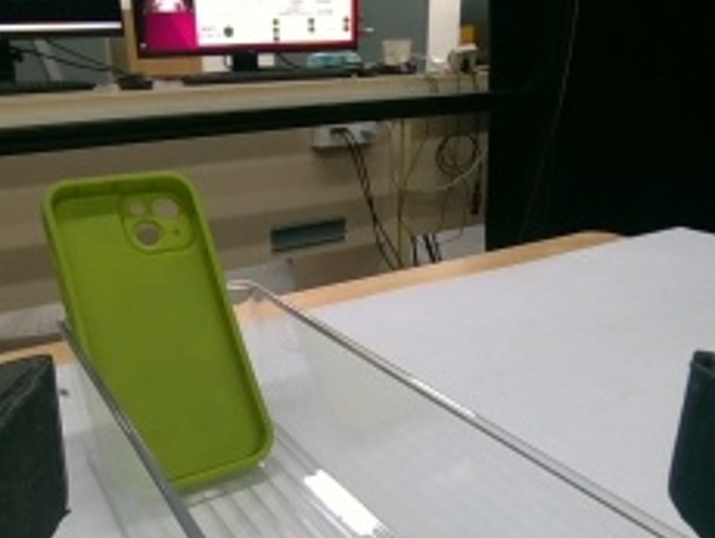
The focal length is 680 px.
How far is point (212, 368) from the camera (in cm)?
32.2
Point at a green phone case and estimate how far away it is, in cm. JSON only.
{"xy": [147, 306], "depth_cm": 32.1}
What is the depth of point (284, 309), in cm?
31.1
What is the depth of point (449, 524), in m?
0.24
